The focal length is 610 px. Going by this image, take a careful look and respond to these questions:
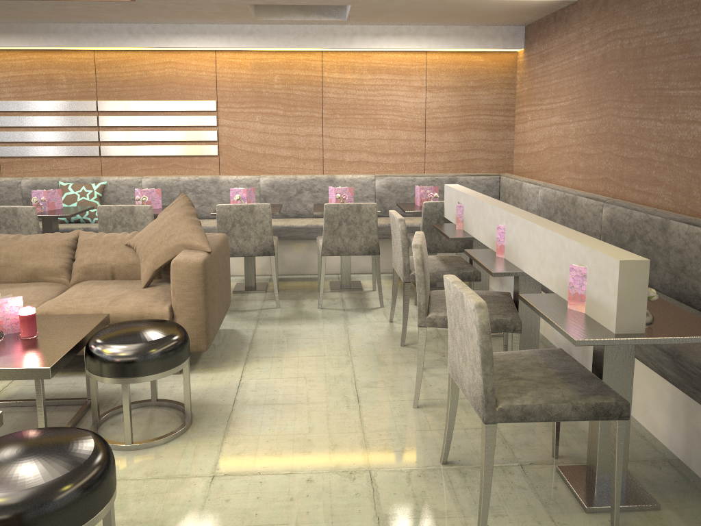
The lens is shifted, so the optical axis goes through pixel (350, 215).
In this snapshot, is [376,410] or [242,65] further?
[242,65]

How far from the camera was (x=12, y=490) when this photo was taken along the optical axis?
1.44 metres

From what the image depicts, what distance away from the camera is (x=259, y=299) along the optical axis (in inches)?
180

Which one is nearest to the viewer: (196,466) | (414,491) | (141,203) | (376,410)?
(414,491)

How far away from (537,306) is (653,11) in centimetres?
217

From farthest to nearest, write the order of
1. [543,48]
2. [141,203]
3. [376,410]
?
[543,48] → [141,203] → [376,410]

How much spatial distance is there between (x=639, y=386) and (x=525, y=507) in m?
0.93

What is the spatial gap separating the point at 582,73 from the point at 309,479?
3366 mm

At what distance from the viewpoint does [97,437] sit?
1.70m

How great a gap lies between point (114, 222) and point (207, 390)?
172cm

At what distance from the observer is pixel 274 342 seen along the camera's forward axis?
3.67 meters

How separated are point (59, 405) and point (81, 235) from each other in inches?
44.7

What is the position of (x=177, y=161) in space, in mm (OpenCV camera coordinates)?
(-1601, -494, 5607)

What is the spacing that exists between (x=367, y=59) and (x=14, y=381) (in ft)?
12.6

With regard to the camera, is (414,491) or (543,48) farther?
(543,48)

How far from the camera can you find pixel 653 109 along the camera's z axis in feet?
11.1

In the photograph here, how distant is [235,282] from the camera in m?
5.08

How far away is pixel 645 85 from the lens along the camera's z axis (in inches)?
136

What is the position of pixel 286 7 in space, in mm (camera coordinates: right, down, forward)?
(-536, -1743, 5069)

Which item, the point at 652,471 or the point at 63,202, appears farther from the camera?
the point at 63,202

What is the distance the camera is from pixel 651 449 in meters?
2.43

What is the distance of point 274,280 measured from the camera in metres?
4.34

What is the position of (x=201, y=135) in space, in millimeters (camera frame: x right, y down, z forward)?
(-1370, -736, 5568)
